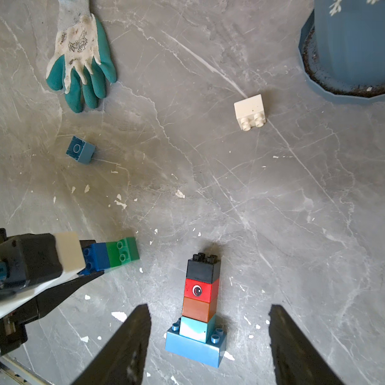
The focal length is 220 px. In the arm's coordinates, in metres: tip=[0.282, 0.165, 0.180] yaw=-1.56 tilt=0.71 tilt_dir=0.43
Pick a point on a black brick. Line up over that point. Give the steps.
Black brick: at (203, 268)
Where the gripper would land: (253, 266)
Gap right in the picture ≈ -0.051 m
Gap up in the picture ≈ -0.001 m
Picture right, in the arm's axes = (cos(yaw), sin(yaw)) = (cos(-1.56), sin(-1.56)) = (0.011, -1.000)
Picture up, in the arm's axes = (-sin(yaw), cos(yaw)) = (1.000, 0.011)
Move = gap right · picture right + gap up · picture up = -0.051 · (0.011, -1.000) + (-0.001) · (1.000, 0.011) = (-0.002, 0.051) m
Goal = tip + move = (0.282, 0.165) + (-0.002, 0.051) = (0.280, 0.216) m
Length of the move = √((-0.002)² + 0.051²) = 0.051 m
Lined up before moving (within 0.02 m)? 0.051 ≥ 0.02, so no
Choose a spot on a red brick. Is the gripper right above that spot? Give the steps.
Red brick: at (201, 288)
Where the gripper would land: (253, 266)
Gap right in the picture ≈ -0.052 m
Gap up in the picture ≈ -0.021 m
Picture right, in the arm's axes = (cos(yaw), sin(yaw)) = (cos(-1.56), sin(-1.56)) = (0.011, -1.000)
Picture up, in the arm's axes = (-sin(yaw), cos(yaw)) = (1.000, 0.011)
Move = gap right · picture right + gap up · picture up = -0.052 · (0.011, -1.000) + (-0.021) · (1.000, 0.011) = (-0.022, 0.052) m
Goal = tip + move = (0.282, 0.165) + (-0.022, 0.052) = (0.260, 0.217) m
Length of the move = √((-0.022)² + 0.052²) = 0.056 m
Lined up (within 0.02 m)? 0.056 ≥ 0.02, so no
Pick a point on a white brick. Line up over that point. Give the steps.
White brick: at (251, 112)
Where the gripper would land: (253, 266)
Gap right in the picture ≈ 0.007 m
Gap up in the picture ≈ 0.163 m
Picture right, in the arm's axes = (cos(yaw), sin(yaw)) = (cos(-1.56), sin(-1.56)) = (0.011, -1.000)
Picture up, in the arm's axes = (-sin(yaw), cos(yaw)) = (1.000, 0.011)
Move = gap right · picture right + gap up · picture up = 0.007 · (0.011, -1.000) + 0.163 · (1.000, 0.011) = (0.163, -0.005) m
Goal = tip + move = (0.282, 0.165) + (0.163, -0.005) = (0.445, 0.160) m
Length of the move = √(0.163² + (-0.005)²) = 0.163 m
Lined up before moving (within 0.02 m)? 0.163 ≥ 0.02, so no
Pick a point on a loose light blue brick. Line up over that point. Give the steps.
Loose light blue brick: at (80, 150)
Where the gripper would land: (253, 266)
Gap right in the picture ≈ -0.262 m
Gap up in the picture ≈ 0.153 m
Picture right, in the arm's axes = (cos(yaw), sin(yaw)) = (cos(-1.56), sin(-1.56)) = (0.011, -1.000)
Picture up, in the arm's axes = (-sin(yaw), cos(yaw)) = (1.000, 0.011)
Move = gap right · picture right + gap up · picture up = -0.262 · (0.011, -1.000) + 0.153 · (1.000, 0.011) = (0.150, 0.264) m
Goal = tip + move = (0.282, 0.165) + (0.150, 0.264) = (0.432, 0.429) m
Length of the move = √(0.150² + 0.264²) = 0.304 m
Lined up before moving (within 0.02 m)? 0.304 ≥ 0.02, so no
